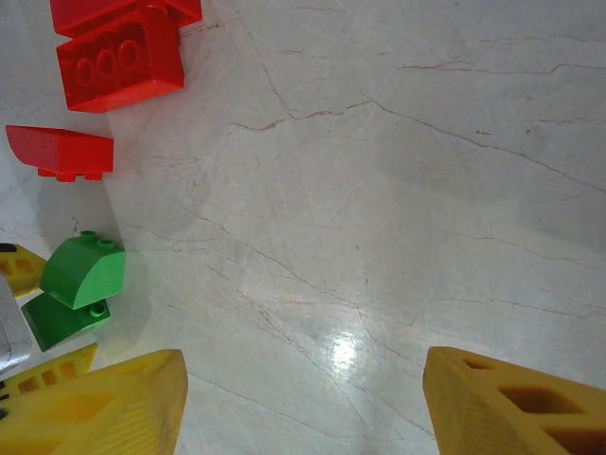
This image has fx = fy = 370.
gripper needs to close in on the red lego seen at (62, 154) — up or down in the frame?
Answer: up
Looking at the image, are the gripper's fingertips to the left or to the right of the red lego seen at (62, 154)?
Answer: right
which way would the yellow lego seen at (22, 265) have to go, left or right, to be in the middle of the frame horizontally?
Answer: right
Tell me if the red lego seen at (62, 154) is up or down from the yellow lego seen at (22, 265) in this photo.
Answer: up
